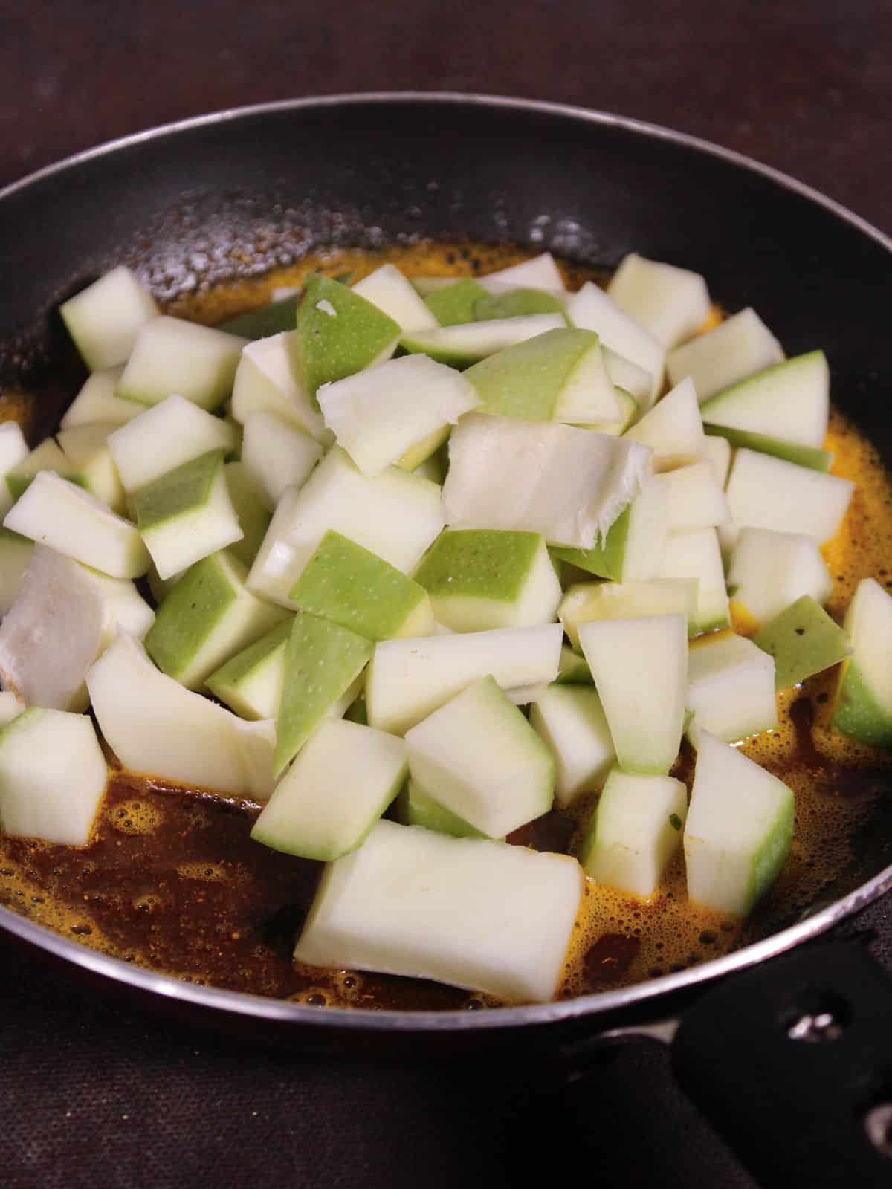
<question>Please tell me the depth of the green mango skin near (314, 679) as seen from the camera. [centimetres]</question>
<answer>32.2 centimetres or so.</answer>
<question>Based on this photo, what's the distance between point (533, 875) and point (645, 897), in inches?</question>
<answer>It's about 1.1 inches.</answer>
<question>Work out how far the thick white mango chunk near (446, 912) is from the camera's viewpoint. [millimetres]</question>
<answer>Maybe 297 millimetres.</answer>
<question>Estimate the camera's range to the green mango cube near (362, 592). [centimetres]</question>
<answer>Maybe 32.7 centimetres.</answer>
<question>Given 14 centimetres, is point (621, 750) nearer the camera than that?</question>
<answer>No.</answer>
